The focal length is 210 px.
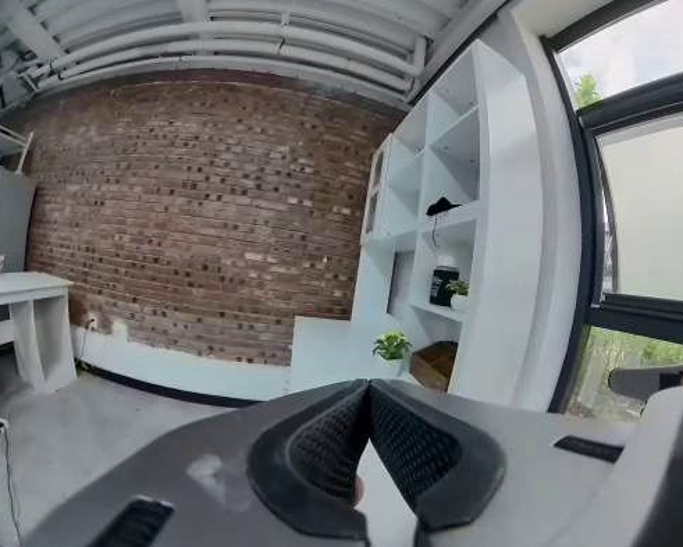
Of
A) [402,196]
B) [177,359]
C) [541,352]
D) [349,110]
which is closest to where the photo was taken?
[541,352]

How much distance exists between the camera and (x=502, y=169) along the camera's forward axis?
15.33 inches

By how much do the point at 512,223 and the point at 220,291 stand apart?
1512mm

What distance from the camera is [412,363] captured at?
24.15 inches

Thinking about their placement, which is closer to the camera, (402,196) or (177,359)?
(402,196)

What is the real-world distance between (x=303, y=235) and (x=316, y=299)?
43.9cm

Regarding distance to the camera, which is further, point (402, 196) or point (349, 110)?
point (349, 110)

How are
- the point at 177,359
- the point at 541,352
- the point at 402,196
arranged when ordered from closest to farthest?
the point at 541,352 < the point at 402,196 < the point at 177,359

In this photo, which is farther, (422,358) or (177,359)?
(177,359)

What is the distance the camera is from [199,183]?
4.020 feet

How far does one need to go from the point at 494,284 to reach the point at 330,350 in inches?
24.28

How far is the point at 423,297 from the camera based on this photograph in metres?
0.655

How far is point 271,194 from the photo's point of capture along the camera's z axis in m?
1.331

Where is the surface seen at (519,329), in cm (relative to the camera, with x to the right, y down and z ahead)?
(45.3, 14.3, 41.9)

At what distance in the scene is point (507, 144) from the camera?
1.289 ft

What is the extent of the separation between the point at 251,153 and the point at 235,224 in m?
0.497

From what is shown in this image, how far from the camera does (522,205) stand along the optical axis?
0.407m

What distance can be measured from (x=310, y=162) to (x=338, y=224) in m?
0.483

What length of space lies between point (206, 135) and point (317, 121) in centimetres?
79.5

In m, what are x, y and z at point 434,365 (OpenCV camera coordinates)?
(0.260, 0.261, 0.528)

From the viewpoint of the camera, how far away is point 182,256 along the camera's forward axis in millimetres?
1232

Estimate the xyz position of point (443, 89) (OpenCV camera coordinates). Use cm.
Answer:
(39.0, -75.1, 63.3)

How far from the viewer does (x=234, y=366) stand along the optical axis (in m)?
1.310
